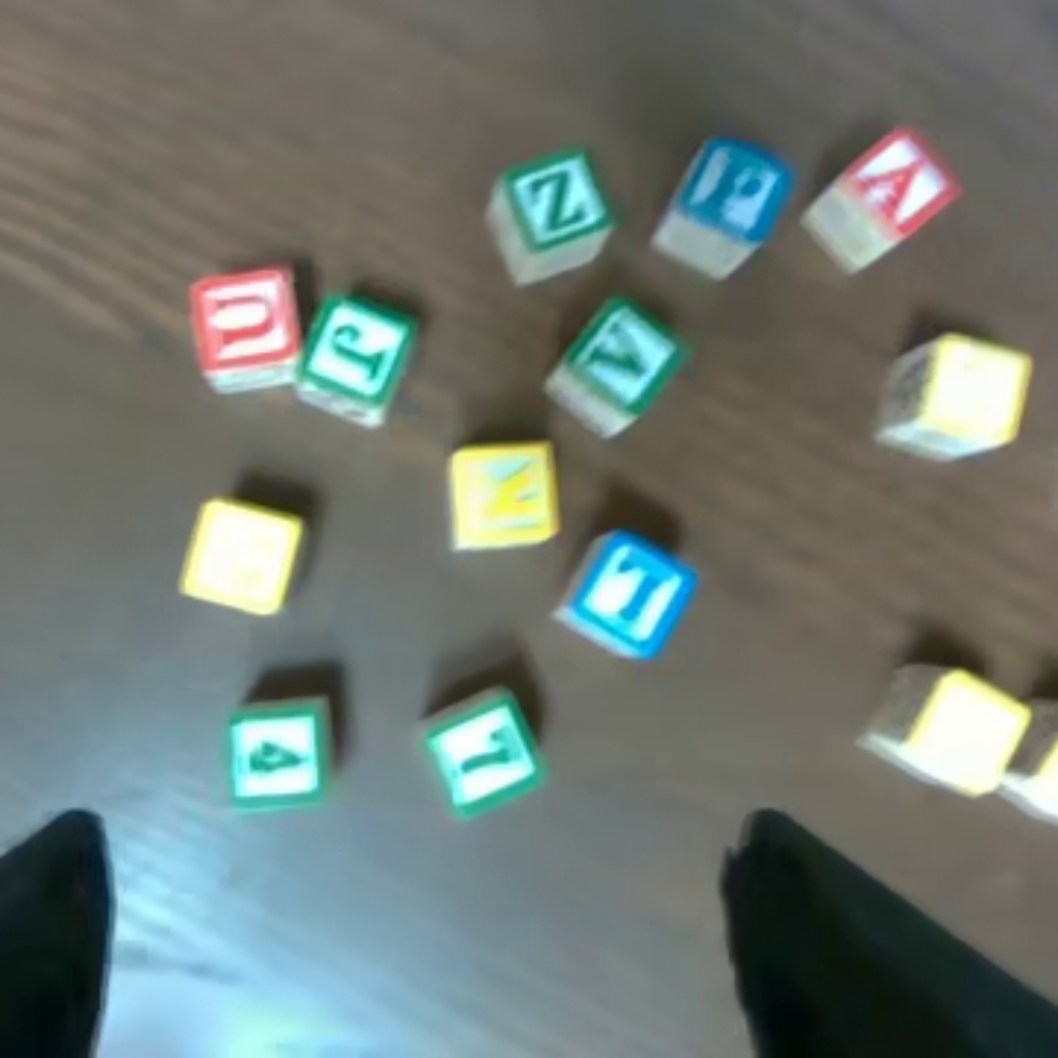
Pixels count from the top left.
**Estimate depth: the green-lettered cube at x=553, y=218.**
The range from the camera to the green-lettered cube at x=553, y=218 is 308 millimeters.

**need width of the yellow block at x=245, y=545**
The breadth of the yellow block at x=245, y=545 is about 32 millimeters.

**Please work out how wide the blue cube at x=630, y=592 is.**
The blue cube at x=630, y=592 is roughly 35 millimeters across.

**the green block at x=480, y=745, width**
The real-world width of the green block at x=480, y=745 is close to 31 millimeters.

